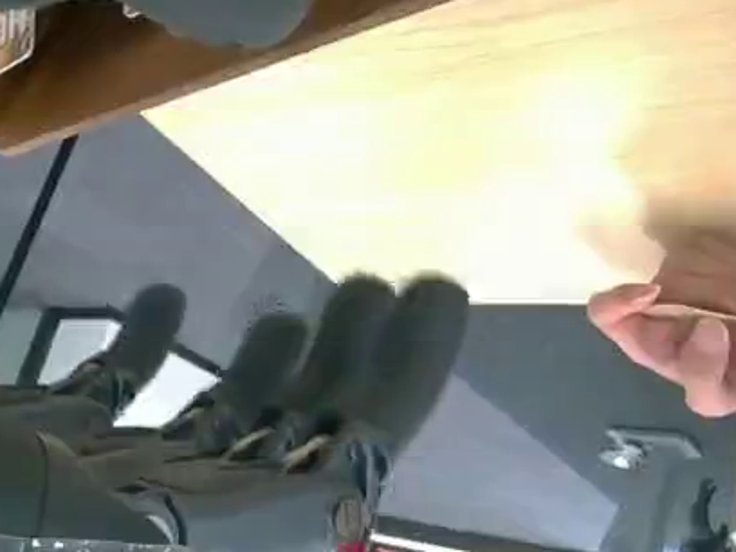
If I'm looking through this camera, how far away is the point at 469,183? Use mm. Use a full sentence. The point at 469,183 has a depth from the camera of 462 mm.
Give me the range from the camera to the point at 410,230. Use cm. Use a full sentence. Seen from the camera, the point at 410,230 lies at a depth of 53.0 cm.
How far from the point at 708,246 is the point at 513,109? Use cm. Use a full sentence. Taking depth into account, the point at 513,109 and the point at 708,246 are 14.2 cm apart.
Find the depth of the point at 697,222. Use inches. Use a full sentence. The distance from the camera to the point at 697,222 is 17.6 in.
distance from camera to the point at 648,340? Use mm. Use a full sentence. The distance between the lens and the point at 648,340 is 435 mm.
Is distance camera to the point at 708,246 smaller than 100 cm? yes
